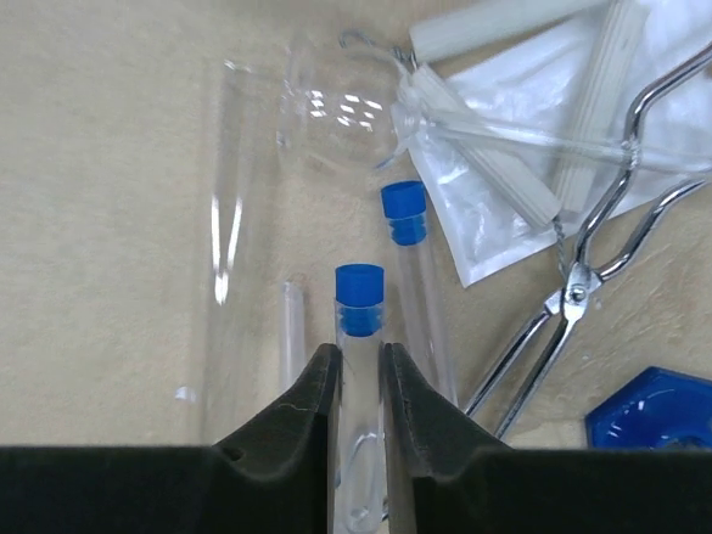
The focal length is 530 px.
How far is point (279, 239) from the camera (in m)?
0.164
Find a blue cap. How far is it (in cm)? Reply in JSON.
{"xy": [402, 195], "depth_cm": 15.4}
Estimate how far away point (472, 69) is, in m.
0.146
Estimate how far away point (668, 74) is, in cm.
14.4
